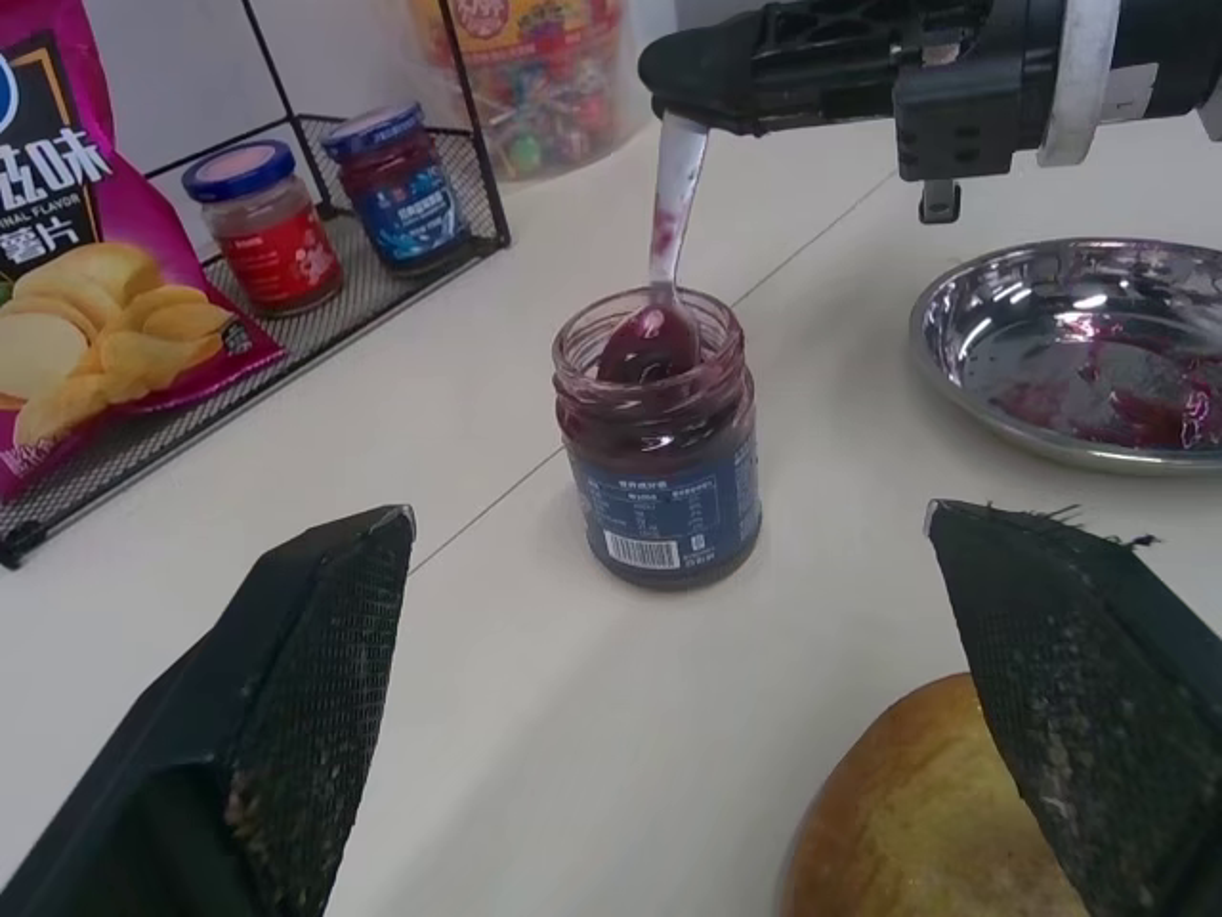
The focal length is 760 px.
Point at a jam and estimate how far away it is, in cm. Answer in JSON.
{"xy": [663, 447], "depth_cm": 20.1}
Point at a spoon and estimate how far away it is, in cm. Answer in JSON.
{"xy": [655, 342], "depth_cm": 20.6}
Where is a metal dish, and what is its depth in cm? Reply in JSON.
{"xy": [1079, 344], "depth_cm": 28.6}
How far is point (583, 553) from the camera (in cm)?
26.1
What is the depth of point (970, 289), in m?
0.303
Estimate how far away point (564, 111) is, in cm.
52.2
